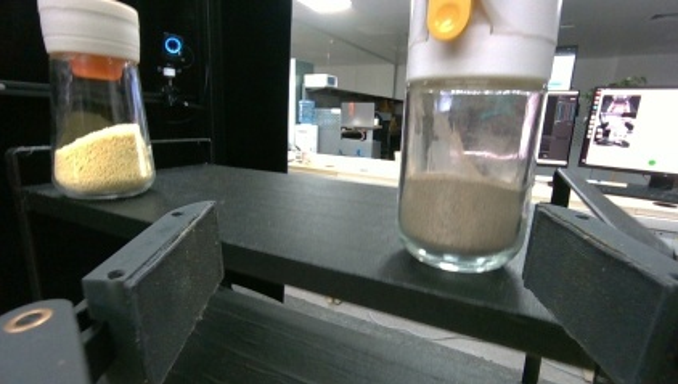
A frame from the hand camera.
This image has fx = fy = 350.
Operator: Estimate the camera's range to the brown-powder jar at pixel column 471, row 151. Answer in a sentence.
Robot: From the lens, the brown-powder jar at pixel column 471, row 151 is about 11.8 cm away.
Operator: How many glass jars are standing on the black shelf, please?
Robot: There are two glass jars on the black shelf.
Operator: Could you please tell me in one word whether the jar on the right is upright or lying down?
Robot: Upright
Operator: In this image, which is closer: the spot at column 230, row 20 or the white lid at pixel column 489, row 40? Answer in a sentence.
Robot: Of the spot at column 230, row 20 and the white lid at pixel column 489, row 40, the shallower in depth is the white lid at pixel column 489, row 40.
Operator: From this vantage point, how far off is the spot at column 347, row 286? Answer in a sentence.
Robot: The spot at column 347, row 286 has a depth from the camera of 12.7 cm.
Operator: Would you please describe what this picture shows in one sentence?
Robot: A gripper's dark jaws reach towards a black shelf holding glass jars of powdery or granular contents, with an office area and computer screens in the background.
